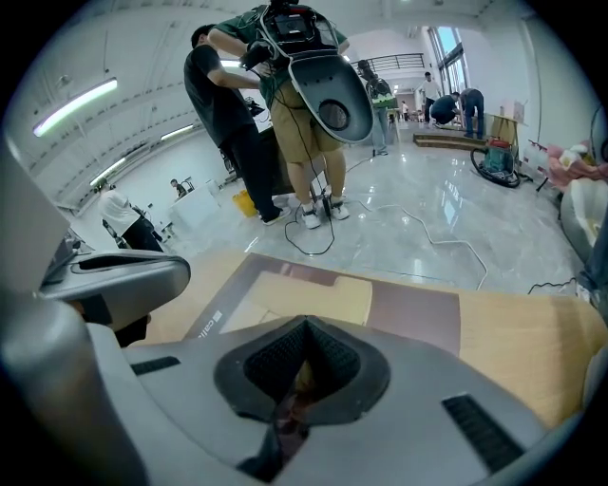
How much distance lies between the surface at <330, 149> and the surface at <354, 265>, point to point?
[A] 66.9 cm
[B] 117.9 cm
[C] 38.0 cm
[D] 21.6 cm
A
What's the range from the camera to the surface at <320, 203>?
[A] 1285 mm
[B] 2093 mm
A
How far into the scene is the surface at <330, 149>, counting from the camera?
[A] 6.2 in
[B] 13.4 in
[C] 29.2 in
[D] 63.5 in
C
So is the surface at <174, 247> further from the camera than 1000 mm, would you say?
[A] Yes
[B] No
A
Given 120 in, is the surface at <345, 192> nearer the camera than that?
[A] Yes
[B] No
A
